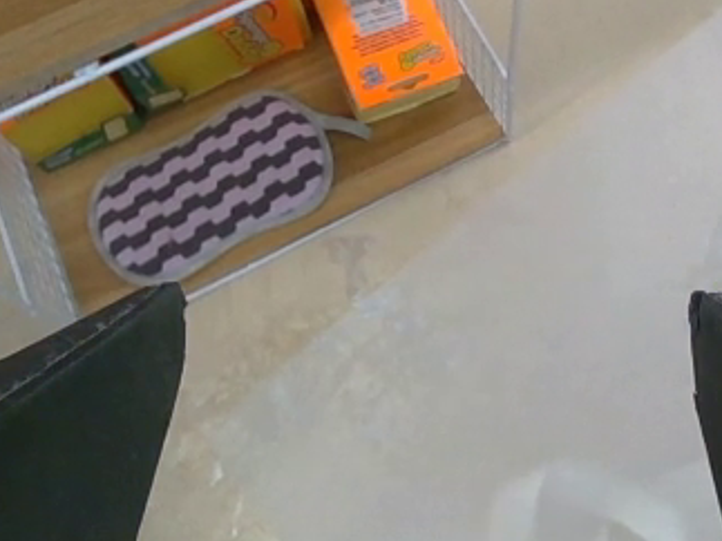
Operator: Should the end effector go left or right so it's aligned with the orange pack seen at x=385, y=27? Reply in plain English.
Robot: Left, no doubt.
Operator: Would a 20 centimeters advance of the TCP along its approach vector fall short of the orange pack seen at x=385, y=27? (Y/N)
Robot: Y
Operator: Distance, please: fingertips to the wrapping paper seen at x=475, y=463. [cm] Reply in plain English.
Robot: Around 39.3 centimeters to the wrapping paper seen at x=475, y=463.
